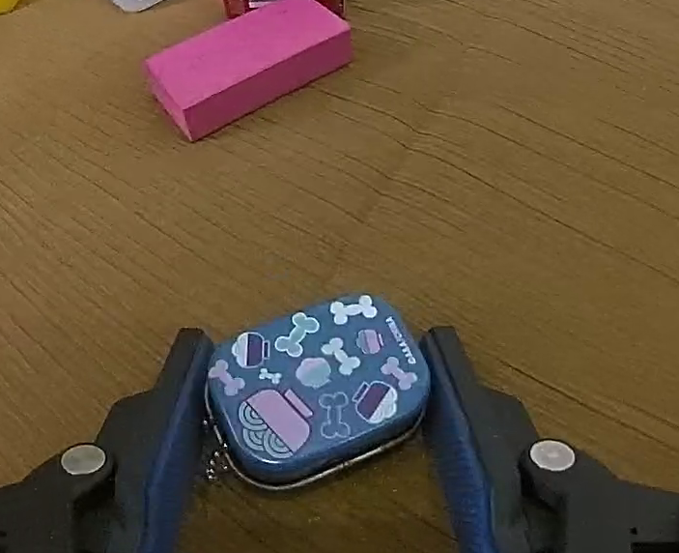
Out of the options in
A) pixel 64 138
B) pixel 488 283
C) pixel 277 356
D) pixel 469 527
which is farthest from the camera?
pixel 64 138

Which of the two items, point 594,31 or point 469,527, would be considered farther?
point 594,31

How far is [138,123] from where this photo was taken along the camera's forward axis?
175 mm

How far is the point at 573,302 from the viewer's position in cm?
13.6

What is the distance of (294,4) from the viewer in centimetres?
18.0

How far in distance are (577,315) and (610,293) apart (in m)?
0.01

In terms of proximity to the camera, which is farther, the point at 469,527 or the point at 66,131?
the point at 66,131

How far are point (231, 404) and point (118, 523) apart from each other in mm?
31

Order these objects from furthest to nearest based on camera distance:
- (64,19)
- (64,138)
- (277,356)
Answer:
1. (64,19)
2. (64,138)
3. (277,356)

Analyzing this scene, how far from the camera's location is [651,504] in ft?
0.23

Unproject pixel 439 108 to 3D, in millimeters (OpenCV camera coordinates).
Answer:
(31, -50, 173)

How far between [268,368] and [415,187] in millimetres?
77

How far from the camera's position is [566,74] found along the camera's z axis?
18.0 centimetres

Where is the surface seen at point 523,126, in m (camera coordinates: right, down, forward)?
(0.056, -0.044, 0.168)

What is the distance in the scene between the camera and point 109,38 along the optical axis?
20.2 cm

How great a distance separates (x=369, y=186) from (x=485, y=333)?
0.05 meters

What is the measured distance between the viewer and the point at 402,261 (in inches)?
5.70

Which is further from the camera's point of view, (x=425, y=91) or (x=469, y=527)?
(x=425, y=91)

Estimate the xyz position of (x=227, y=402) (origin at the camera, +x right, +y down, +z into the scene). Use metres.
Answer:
(-0.018, 0.021, 0.095)

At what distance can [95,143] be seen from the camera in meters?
0.17

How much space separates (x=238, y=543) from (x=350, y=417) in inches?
1.65

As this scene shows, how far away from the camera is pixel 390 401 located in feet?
0.31

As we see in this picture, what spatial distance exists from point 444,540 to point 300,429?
0.04 meters
